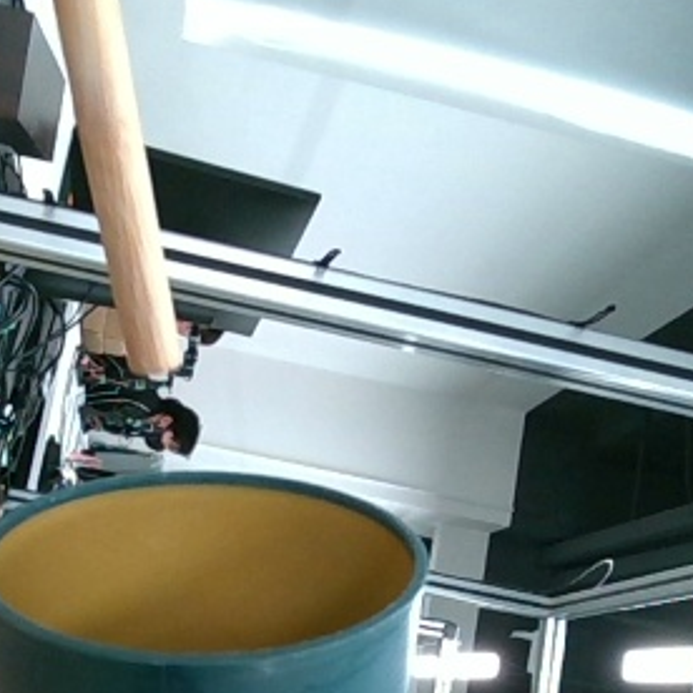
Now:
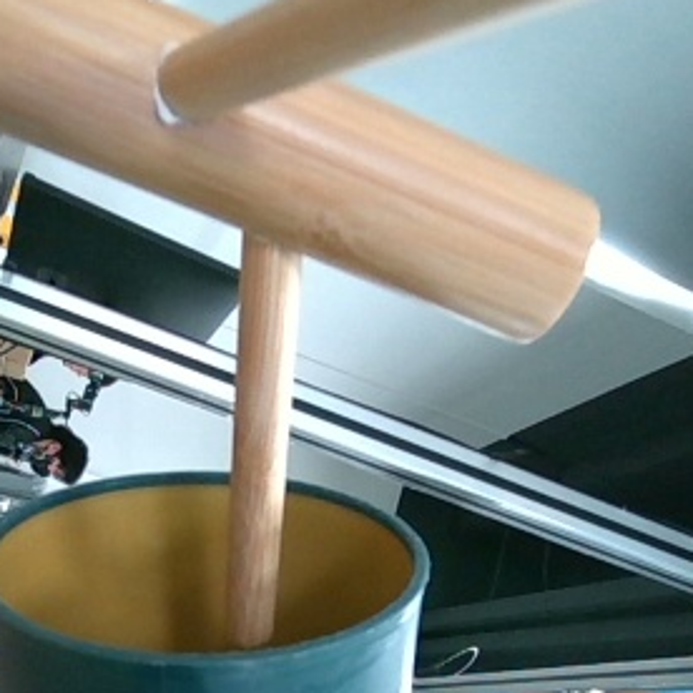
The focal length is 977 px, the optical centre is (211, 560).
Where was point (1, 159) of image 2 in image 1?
[32, 99]
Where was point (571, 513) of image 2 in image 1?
[674, 375]
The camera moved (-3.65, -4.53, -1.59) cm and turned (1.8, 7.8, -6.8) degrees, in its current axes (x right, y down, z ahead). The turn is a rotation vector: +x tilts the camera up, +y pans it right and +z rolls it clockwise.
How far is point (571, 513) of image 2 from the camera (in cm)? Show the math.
Match in image 1: (674, 375)
Lens distortion: small
Corrected for the turn = (674, 375) rotated by (-1.8, -7.8, 6.8) degrees = (534, 461)
Shift in y = 461 - 513 = -52 px
Pixels from centre = 461 - 560 = -99 px
Depth = (focal length · move down - pixels from centre · move ahead) / shift = (977 · (-4.53) - (-99) · (-1.59)) / (-52) = (-4425.81 - 157.41) / (-52) = -4583.22 / (-52) = 88.1 cm
